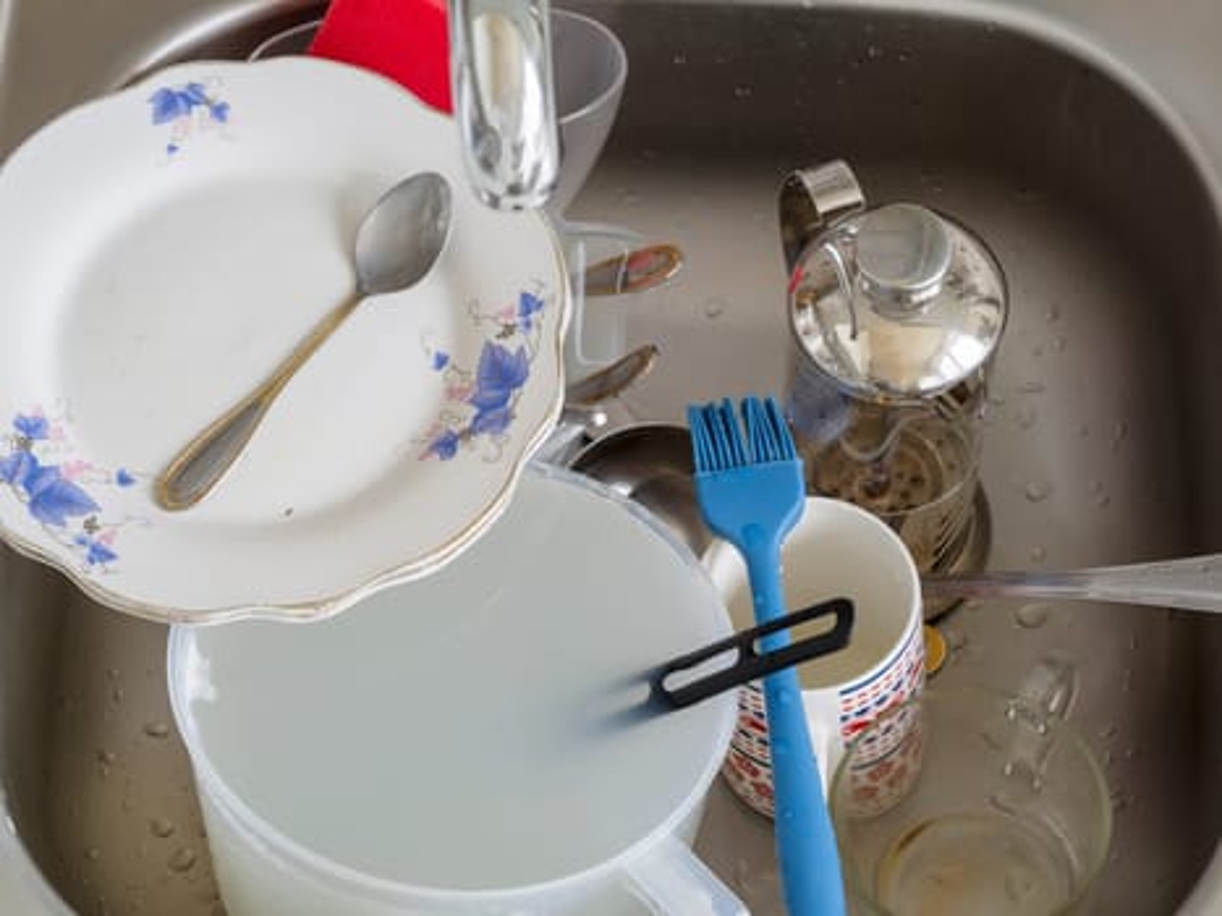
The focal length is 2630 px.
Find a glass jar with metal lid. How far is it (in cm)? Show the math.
Pixel: (890, 357)
Edge pixels: (843, 163), (927, 608)
Apparent size = √((927 - 843)² + (608 - 163)²) = 453 px
Actual size ≈ 16.7 cm
Depth = focal length × actual size / apparent size = 2630 × 16.7 / 453 = 97.0 cm
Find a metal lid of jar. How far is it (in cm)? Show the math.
Pixel: (898, 302)
Edge pixels: (791, 299), (1006, 307)
Apparent size = √((1006 - 791)² + (307 - 299)²) = 215 px
Actual size ≈ 7.8 cm
Depth = focal length × actual size / apparent size = 2630 × 7.8 / 215 = 95.4 cm
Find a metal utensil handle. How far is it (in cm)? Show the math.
Pixel: (239, 422)
Edge pixels: (160, 506), (359, 291)
Apparent size = √((359 - 160)² + (506 - 291)²) = 293 px
Actual size ≈ 9.9 cm
Depth = focal length × actual size / apparent size = 2630 × 9.9 / 293 = 88.9 cm
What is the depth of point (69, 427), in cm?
88.7
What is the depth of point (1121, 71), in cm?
105.9
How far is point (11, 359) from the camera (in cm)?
89.8
